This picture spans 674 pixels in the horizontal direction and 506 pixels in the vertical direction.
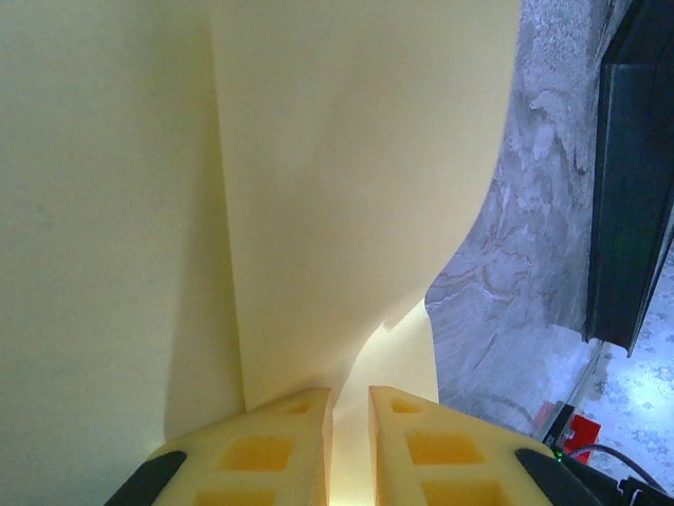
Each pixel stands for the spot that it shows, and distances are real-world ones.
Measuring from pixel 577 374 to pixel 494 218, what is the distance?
43.1cm

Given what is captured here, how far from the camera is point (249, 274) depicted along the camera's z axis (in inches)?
2.71

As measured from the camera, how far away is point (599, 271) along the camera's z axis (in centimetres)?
34.1

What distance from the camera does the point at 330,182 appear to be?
0.250ft

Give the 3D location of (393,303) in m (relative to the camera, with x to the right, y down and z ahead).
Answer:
(0.014, 0.012, 0.103)

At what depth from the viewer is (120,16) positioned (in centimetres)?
4.6

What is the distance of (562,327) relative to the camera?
32.2 centimetres

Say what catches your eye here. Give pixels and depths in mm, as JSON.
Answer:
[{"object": "folded yellow paper", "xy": [347, 190], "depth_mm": 80}]

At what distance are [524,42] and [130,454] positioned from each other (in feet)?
0.487

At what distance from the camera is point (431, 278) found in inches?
4.59

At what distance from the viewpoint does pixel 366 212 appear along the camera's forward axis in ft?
0.282

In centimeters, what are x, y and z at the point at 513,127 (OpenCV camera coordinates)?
(6.0, -4.3, 14.1)

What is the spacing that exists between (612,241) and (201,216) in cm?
33.2

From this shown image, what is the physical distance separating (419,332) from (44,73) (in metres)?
0.103

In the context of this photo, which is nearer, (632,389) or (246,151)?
(246,151)

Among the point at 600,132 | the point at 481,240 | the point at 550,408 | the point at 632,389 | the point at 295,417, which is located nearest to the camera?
the point at 295,417

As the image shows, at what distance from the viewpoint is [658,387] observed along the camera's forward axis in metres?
0.609

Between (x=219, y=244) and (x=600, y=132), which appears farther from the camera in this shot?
(x=600, y=132)
